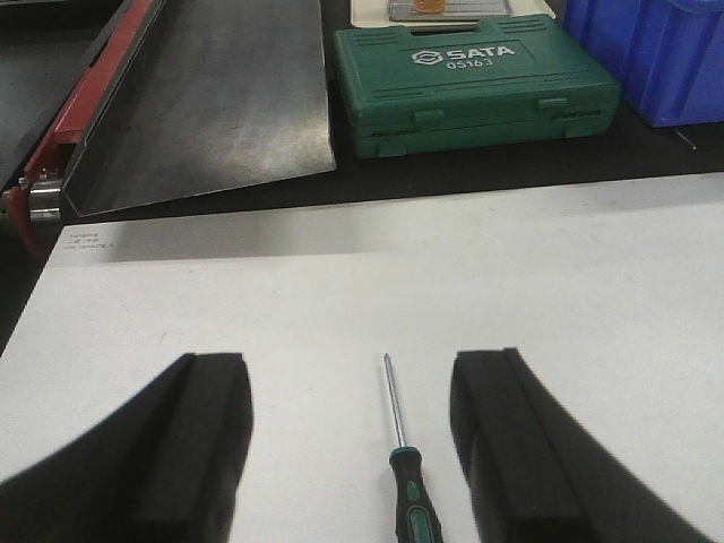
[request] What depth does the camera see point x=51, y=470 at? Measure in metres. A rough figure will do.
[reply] 0.08
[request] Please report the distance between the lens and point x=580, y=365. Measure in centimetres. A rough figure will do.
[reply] 52
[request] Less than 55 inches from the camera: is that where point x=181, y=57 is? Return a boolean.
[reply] True
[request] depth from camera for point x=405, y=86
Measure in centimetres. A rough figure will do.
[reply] 71
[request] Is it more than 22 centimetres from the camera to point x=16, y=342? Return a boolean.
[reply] True
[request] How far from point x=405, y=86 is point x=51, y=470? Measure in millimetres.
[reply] 680
